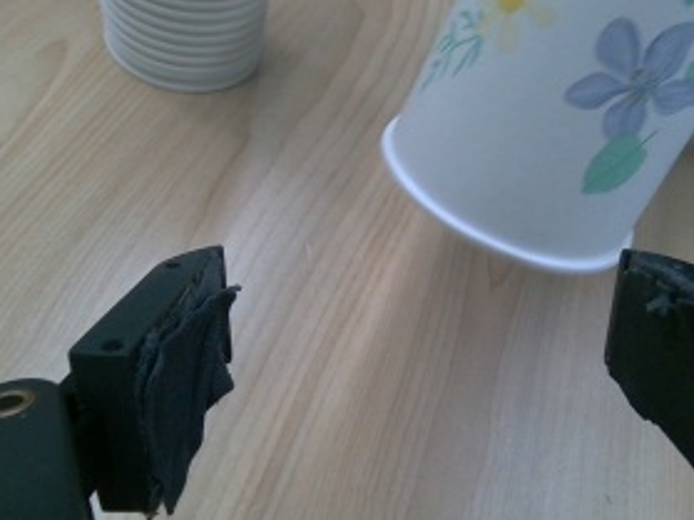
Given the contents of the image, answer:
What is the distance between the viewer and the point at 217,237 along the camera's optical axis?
0.707 ft

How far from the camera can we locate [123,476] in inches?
2.84

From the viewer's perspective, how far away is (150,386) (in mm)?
71

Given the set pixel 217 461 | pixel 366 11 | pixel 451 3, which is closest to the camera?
pixel 217 461

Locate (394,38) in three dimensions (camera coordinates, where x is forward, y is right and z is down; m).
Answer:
(0.316, 0.028, -0.129)

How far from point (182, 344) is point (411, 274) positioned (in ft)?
0.516

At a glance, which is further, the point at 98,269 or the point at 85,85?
the point at 85,85

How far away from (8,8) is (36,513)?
27.5 centimetres

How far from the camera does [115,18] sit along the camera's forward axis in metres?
0.235

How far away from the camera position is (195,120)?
245 mm

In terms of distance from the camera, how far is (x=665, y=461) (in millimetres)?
211

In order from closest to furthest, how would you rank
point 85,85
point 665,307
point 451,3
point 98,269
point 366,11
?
point 665,307 < point 98,269 < point 85,85 < point 366,11 < point 451,3

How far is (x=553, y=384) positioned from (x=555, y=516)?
0.168 feet

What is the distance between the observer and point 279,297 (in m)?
0.207

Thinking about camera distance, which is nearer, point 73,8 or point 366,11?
point 73,8

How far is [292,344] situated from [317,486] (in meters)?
0.050

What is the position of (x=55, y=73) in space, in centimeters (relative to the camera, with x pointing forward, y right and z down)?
(23.9, -12.7, -8.1)

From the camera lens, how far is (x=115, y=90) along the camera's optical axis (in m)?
0.243

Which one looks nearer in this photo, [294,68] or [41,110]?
[41,110]

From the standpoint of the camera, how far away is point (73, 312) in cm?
18.5

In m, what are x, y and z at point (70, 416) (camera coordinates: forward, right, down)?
(0.068, -0.034, 0.020)

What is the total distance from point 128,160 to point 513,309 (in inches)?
6.86
